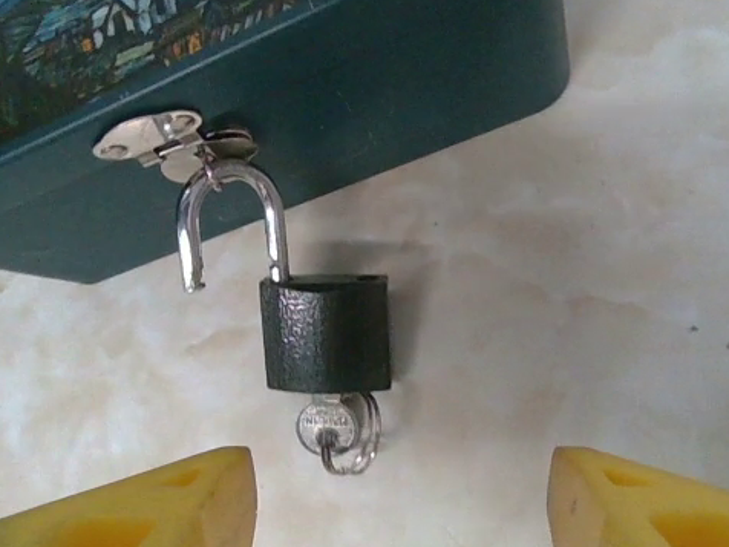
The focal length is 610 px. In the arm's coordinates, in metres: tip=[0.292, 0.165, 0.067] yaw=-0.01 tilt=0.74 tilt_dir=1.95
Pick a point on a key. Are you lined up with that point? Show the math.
Key: at (333, 428)
Spot straight below the gripper: (479, 444)
Offset right in the picture ≈ -0.032 m
Offset up in the picture ≈ 0.004 m
Picture right, in the arm's axes = (cos(yaw), sin(yaw)) = (cos(-0.01), sin(-0.01)) = (1.000, -0.010)
Picture up, in the arm's axes = (-sin(yaw), cos(yaw)) = (0.010, 1.000)
Move = offset right × picture right + offset up × picture up = -0.032 × (1.000, -0.010) + 0.004 × (0.010, 1.000) = (-0.032, 0.004) m
Goal = tip + move = (0.292, 0.165) + (-0.032, 0.004) = (0.260, 0.169) m
Length of the move = √((-0.032)² + 0.004²) = 0.032 m
Lined up (within 0.02 m)? 0.032 ≥ 0.02, so no
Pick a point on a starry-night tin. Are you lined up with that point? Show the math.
Starry-night tin: at (291, 75)
Spot straight below the gripper: (479, 444)
Offset right in the picture ≈ -0.021 m
Offset up in the picture ≈ 0.070 m
Picture right, in the arm's axes = (cos(yaw), sin(yaw)) = (cos(-0.01), sin(-0.01)) = (1.000, -0.010)
Picture up, in the arm's axes = (-sin(yaw), cos(yaw)) = (0.010, 1.000)
Move = offset right × picture right + offset up × picture up = -0.021 × (1.000, -0.010) + 0.070 × (0.010, 1.000) = (-0.020, 0.070) m
Goal = tip + move = (0.292, 0.165) + (-0.020, 0.070) = (0.272, 0.235) m
Length of the move = √((-0.020)² + 0.070²) = 0.073 m
Lined up (within 0.02 m)? 0.073 ≥ 0.02, so no
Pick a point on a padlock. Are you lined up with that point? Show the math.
Padlock: at (325, 331)
Spot straight below the gripper: (479, 444)
Offset right in the picture ≈ -0.028 m
Offset up in the picture ≈ 0.026 m
Picture right, in the arm's axes = (cos(yaw), sin(yaw)) = (cos(-0.01), sin(-0.01)) = (1.000, -0.010)
Picture up, in the arm's axes = (-sin(yaw), cos(yaw)) = (0.010, 1.000)
Move = offset right × picture right + offset up × picture up = -0.028 × (1.000, -0.010) + 0.026 × (0.010, 1.000) = (-0.028, 0.026) m
Goal = tip + move = (0.292, 0.165) + (-0.028, 0.026) = (0.264, 0.191) m
Length of the move = √((-0.028)² + 0.026²) = 0.038 m
Lined up (within 0.02 m)? 0.038 ≥ 0.02, so no
